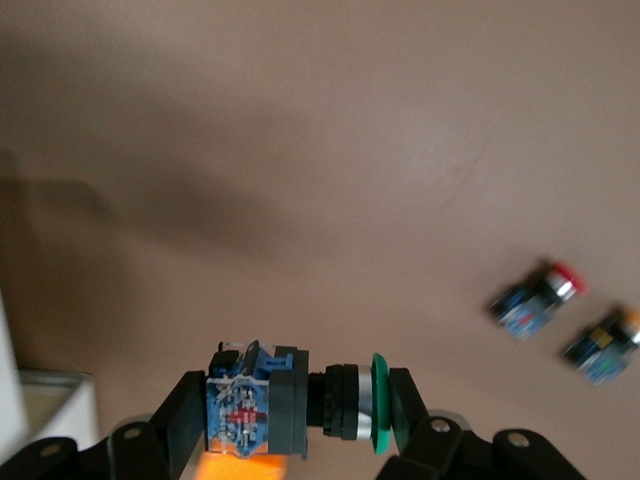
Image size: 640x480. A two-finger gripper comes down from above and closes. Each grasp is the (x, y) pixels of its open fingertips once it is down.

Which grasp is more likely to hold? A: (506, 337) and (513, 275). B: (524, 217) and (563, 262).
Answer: A

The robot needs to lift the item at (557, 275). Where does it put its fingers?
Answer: [[492, 325], [571, 271]]

